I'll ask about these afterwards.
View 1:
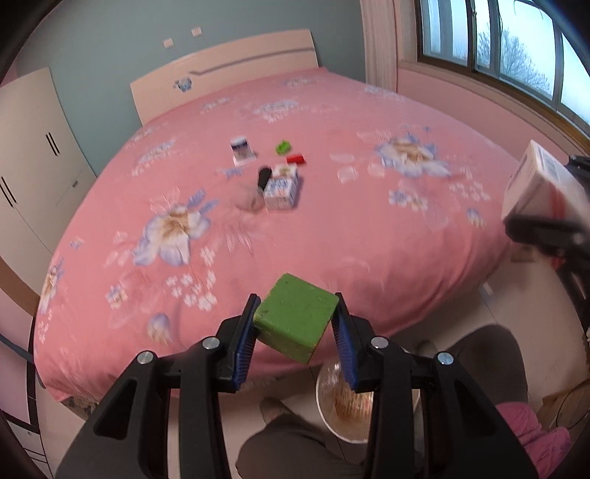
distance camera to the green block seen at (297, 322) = 9.1 cm.
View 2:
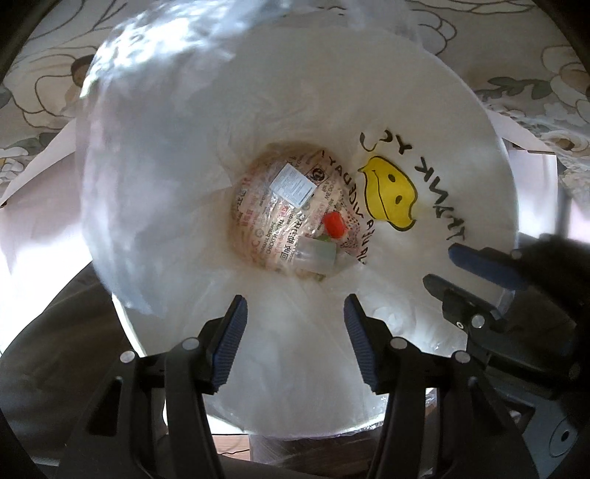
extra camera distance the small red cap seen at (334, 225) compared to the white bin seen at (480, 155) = 25.6 cm.
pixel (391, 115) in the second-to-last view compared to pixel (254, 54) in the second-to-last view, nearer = Pixel (391, 115) in the second-to-last view.
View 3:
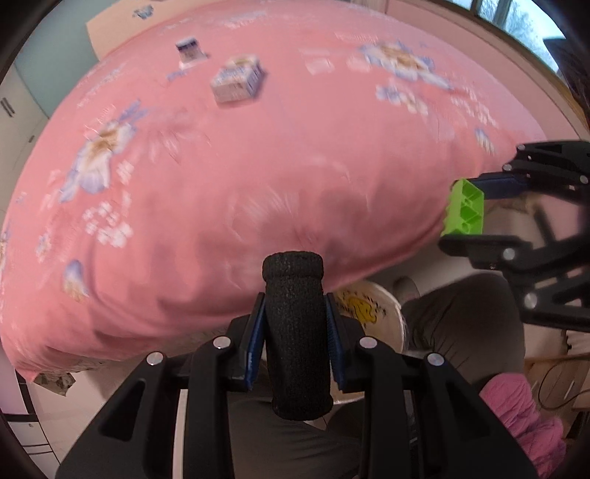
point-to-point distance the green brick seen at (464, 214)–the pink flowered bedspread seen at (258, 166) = 17.8 cm.
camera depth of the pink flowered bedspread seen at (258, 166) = 20.6 cm.
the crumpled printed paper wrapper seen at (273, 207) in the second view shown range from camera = 35.0 cm.
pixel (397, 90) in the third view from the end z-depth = 162.5 cm.
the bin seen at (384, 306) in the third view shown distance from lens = 44.5 cm.
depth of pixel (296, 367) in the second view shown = 18.3 cm.
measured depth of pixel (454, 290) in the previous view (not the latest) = 9.9 cm.
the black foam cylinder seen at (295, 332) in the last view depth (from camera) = 9.4 cm.
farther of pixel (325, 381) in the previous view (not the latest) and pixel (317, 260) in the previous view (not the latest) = Pixel (317, 260) in the previous view (not the latest).
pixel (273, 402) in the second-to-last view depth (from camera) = 14.2 cm.
